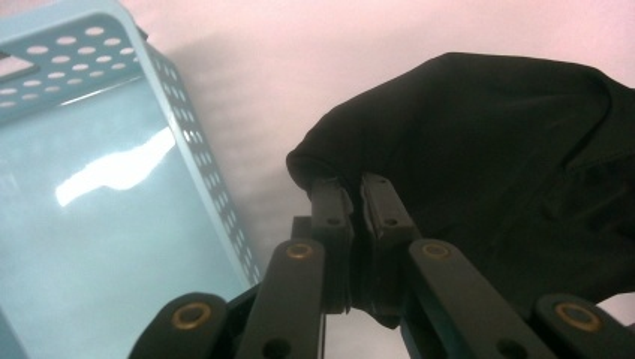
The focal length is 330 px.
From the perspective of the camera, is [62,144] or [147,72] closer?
[147,72]

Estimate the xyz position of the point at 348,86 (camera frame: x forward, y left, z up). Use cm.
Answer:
(25.0, -2.5, 7.2)

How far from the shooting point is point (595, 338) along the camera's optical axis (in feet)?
0.164

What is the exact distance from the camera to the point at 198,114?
0.241m

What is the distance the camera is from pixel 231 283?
0.255 m

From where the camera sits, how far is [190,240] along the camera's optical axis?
0.813ft

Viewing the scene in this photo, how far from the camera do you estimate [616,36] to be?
0.268 metres

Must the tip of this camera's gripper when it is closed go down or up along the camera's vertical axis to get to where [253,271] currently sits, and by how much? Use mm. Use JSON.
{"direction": "down", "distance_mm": 57}

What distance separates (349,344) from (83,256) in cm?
22.4

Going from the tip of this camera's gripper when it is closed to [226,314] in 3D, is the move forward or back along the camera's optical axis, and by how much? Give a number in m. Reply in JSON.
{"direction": "back", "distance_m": 0.055}

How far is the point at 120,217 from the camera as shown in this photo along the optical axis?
24.0cm

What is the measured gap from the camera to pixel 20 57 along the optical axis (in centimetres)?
16.3

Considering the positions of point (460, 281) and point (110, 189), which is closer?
point (460, 281)

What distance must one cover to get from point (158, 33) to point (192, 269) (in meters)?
0.177

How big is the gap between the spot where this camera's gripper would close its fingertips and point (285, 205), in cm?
14.9

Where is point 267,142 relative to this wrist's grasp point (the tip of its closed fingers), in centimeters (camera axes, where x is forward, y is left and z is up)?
(13.7, 4.8, 3.4)

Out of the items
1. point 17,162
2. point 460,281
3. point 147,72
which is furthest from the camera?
point 17,162

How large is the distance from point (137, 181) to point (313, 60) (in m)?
0.160

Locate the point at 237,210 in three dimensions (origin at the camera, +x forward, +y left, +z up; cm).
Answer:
(25.3, 6.1, -2.5)

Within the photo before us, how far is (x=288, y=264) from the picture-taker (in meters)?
0.067

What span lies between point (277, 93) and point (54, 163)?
16.9 cm

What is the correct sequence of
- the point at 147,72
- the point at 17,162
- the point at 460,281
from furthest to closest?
the point at 17,162 > the point at 147,72 > the point at 460,281

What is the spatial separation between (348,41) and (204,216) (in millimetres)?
172

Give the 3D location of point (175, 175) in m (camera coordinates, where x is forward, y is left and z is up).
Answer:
(0.241, 0.104, 0.002)

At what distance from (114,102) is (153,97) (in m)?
0.027

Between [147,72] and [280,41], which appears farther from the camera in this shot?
[280,41]

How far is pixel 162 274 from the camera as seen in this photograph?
249 millimetres
